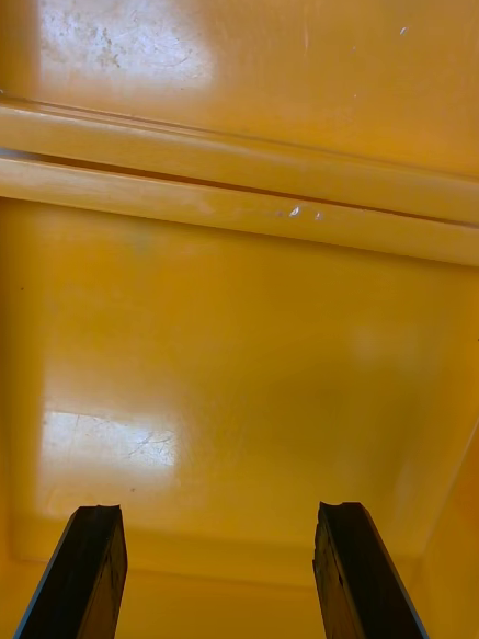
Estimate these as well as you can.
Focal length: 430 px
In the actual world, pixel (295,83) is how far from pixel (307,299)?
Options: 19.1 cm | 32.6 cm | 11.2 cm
11.2 cm
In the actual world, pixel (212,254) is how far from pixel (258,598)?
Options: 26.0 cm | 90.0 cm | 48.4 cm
26.0 cm
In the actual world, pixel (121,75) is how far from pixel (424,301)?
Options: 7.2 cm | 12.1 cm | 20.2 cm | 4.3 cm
20.2 cm
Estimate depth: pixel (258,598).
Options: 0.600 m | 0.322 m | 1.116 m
0.322 m
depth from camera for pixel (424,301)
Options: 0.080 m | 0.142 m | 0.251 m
0.251 m
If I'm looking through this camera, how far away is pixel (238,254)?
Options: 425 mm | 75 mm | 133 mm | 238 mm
238 mm
